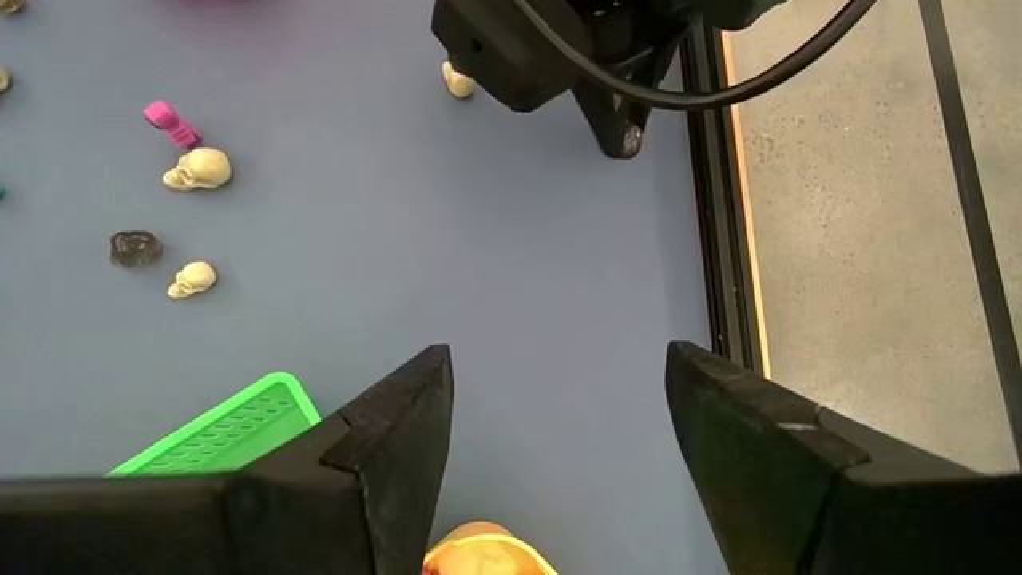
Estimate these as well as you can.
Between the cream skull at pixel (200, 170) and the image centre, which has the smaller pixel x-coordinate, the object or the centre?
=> The object
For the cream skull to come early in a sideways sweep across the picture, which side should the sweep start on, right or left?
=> Left
